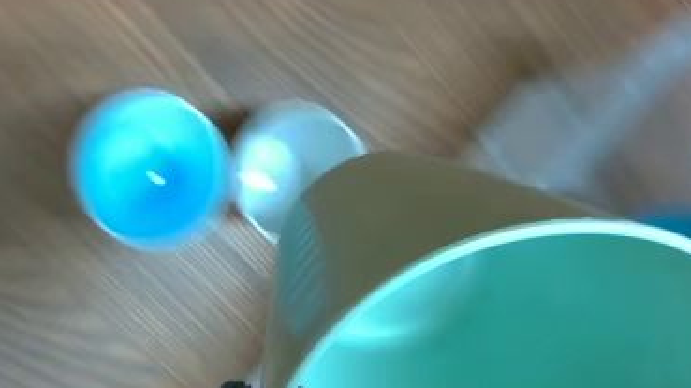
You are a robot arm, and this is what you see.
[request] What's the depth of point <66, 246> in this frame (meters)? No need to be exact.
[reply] about 0.36 m
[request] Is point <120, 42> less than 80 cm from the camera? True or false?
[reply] true
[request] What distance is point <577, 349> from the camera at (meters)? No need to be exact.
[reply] about 0.14 m
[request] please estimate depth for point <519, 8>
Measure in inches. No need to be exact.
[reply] about 19 in
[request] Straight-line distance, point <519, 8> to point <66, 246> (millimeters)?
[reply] about 374 mm
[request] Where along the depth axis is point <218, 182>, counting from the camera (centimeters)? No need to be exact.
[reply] about 32 cm
